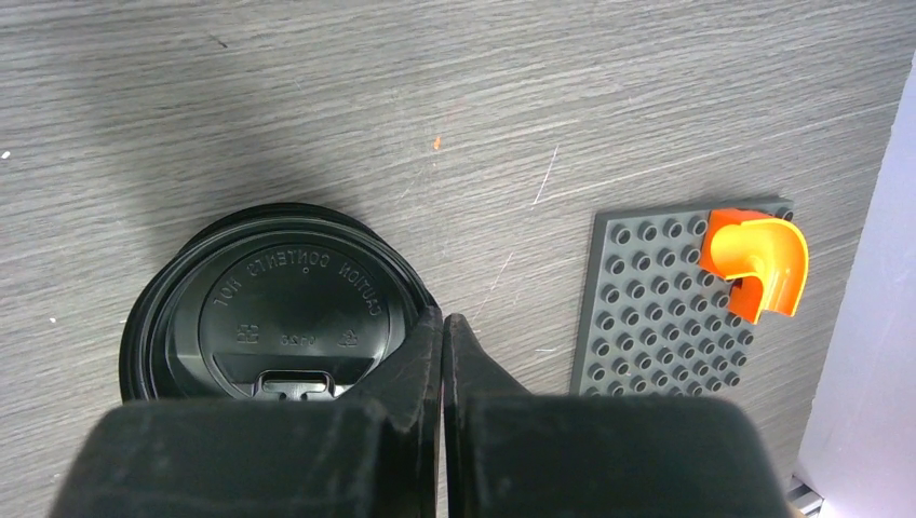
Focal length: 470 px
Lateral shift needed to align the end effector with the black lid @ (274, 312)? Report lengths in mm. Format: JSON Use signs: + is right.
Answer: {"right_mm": -50}
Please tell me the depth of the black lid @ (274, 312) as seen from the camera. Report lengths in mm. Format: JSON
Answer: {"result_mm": 138}
